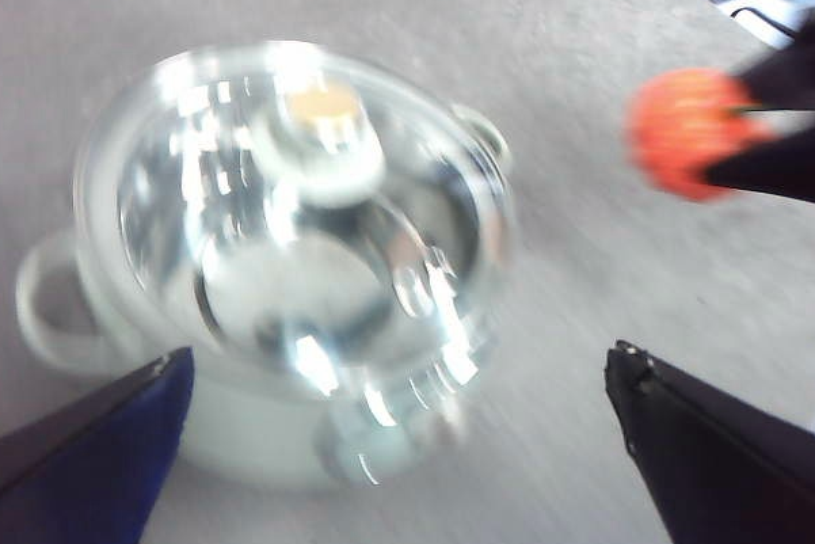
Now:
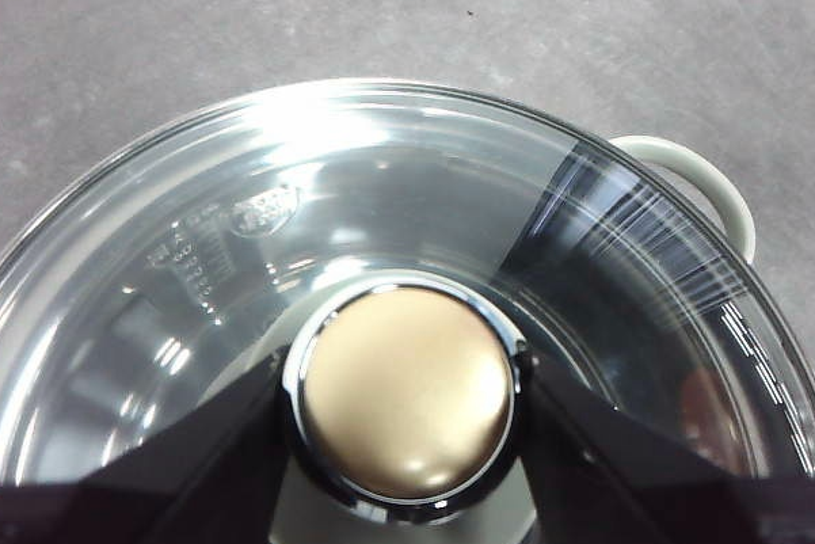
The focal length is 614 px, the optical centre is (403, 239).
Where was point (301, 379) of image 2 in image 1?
[287, 98]
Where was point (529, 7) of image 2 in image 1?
[437, 81]
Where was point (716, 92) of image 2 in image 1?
[550, 147]
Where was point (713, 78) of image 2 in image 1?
[549, 139]
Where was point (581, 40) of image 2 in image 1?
[467, 105]
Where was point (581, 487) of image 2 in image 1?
on the gripper
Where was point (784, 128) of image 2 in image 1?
[590, 173]
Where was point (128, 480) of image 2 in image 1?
on the gripper
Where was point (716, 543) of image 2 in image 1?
on the gripper
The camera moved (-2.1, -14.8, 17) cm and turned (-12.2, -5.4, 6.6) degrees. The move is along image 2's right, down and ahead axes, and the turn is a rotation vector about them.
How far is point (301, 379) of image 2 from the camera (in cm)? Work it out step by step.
In image 1: (287, 98)
Lens distortion: small
Without the rotation = (287, 98) rotated by (12.2, 5.4, -6.6) degrees = (316, -33)
Disparity in y = -33 - 379 = -412 px
Pixels from centre = -33 - 239 = -272 px
Depth = (focal length × move down - pixels from centre × move ahead) / disparity = (614 × (-14.8) - (-272) × 17) / (-412) = (-9087.2 - (-4624)) / (-412) = -4463.2 / (-412) = 10.8 cm
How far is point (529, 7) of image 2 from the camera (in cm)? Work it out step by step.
In image 1: (437, 81)
Lens distortion: small
Without the rotation = (437, 81) rotated by (12.2, 5.4, -6.6) degrees = (473, -78)
Disparity in y = -78 - 7 = -85 px
Pixels from centre = -78 - 239 = -317 px
Depth = (focal length × move down - pixels from centre × move ahead) / disparity = (614 × (-14.8) - (-317) × 17) / (-85) = (-9087.2 - (-5389)) / (-85) = -3698.2 / (-85) = 43.5 cm
